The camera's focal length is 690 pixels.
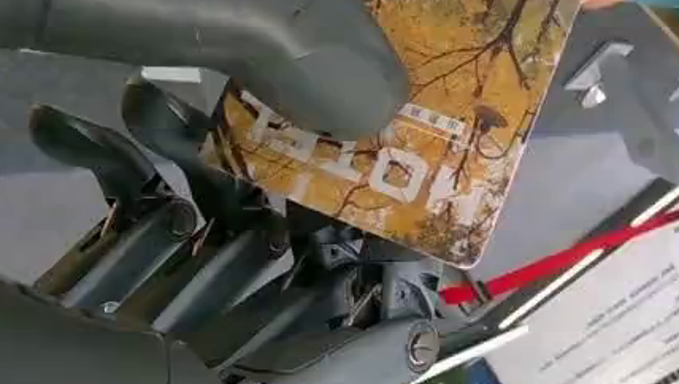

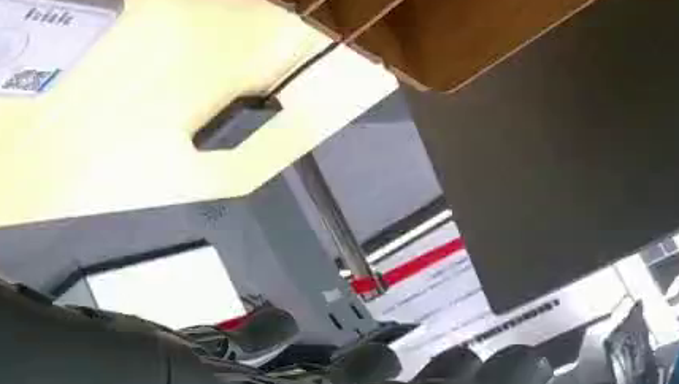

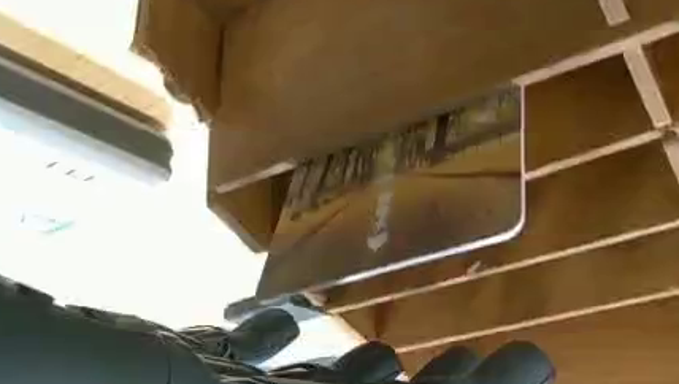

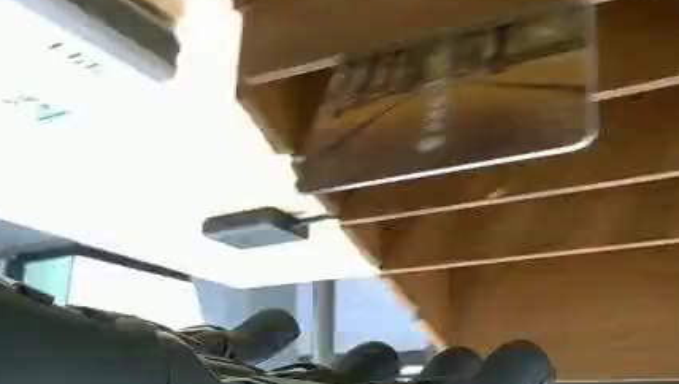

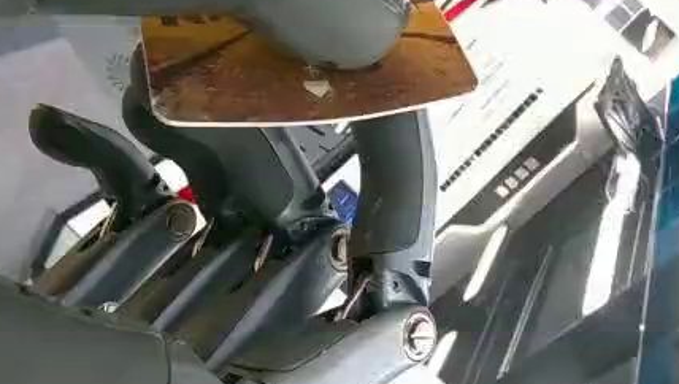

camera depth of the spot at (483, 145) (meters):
6.36
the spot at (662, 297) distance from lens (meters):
3.15
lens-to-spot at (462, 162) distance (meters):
6.51
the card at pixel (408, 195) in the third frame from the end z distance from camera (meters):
0.13
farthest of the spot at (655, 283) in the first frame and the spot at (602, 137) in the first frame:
spot at (655, 283) in the first frame
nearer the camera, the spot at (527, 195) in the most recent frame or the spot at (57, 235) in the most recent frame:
spot at (57, 235) in the most recent frame
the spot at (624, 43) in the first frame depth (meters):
3.24
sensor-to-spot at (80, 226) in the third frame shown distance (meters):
0.32
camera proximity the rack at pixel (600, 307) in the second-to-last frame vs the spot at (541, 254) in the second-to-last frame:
spot at (541, 254) in the second-to-last frame
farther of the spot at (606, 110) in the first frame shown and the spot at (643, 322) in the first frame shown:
spot at (643, 322) in the first frame shown
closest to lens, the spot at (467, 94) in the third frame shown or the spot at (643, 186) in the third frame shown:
spot at (467, 94) in the third frame shown
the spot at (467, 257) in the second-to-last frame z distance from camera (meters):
0.20
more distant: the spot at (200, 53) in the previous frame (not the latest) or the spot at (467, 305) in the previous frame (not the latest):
spot at (200, 53) in the previous frame (not the latest)
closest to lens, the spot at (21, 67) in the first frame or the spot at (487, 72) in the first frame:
spot at (487, 72) in the first frame
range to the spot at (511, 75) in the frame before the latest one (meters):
0.12
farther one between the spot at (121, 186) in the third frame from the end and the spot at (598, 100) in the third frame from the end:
spot at (121, 186) in the third frame from the end
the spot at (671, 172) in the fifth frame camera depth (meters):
4.18
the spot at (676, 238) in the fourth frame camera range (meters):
0.17
